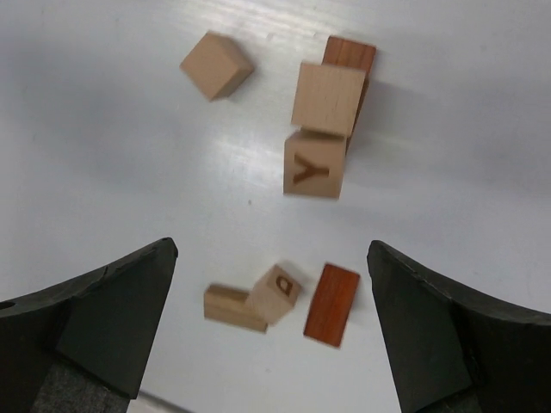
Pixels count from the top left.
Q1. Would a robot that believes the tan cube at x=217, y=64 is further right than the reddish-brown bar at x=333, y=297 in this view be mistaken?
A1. yes

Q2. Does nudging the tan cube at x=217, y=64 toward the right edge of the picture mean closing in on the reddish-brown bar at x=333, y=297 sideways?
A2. yes

